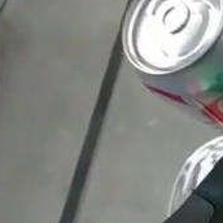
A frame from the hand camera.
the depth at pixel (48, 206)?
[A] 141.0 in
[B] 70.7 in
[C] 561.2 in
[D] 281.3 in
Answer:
[B]
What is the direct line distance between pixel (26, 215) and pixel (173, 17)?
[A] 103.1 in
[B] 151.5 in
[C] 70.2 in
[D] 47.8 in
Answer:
[C]
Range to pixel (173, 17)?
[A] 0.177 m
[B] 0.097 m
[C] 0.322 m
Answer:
[A]
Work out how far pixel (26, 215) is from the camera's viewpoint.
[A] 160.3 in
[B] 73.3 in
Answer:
[B]
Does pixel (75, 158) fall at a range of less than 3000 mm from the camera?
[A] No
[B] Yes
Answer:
[B]
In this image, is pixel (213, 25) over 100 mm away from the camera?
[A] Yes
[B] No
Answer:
[A]
